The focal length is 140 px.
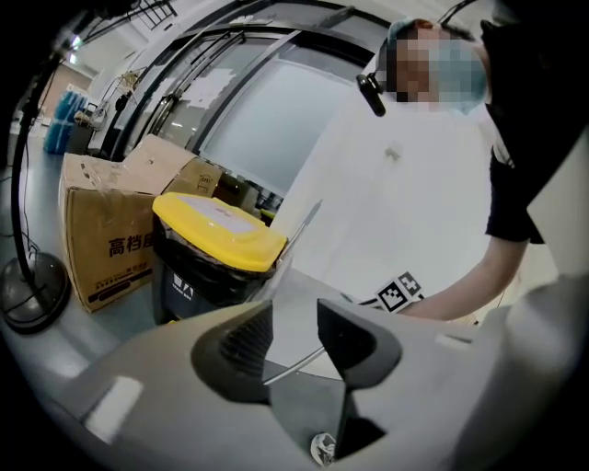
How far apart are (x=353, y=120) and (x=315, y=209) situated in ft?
1.739

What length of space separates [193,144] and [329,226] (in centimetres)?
116.3

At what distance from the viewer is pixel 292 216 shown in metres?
0.605

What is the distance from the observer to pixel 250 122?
2.845ft

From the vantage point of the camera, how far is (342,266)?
2.109 feet

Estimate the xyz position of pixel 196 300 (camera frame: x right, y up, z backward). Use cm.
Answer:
(-27.3, -18.0, -30.6)

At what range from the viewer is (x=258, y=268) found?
0.290 metres

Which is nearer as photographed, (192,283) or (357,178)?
(192,283)

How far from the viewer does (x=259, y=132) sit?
87.6 cm

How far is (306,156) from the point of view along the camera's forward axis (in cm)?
88.2

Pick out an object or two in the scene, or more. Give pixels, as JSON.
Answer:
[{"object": "rod", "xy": [297, 365]}]

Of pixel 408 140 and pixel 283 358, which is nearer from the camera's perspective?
pixel 283 358

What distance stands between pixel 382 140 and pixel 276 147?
2.228 feet

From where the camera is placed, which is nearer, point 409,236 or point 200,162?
point 200,162

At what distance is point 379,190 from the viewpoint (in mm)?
600

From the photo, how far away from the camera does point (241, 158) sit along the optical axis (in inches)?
35.63

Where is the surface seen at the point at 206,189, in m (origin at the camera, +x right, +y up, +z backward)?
(-0.497, 0.244, -0.663)

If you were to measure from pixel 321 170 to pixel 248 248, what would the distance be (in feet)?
1.573
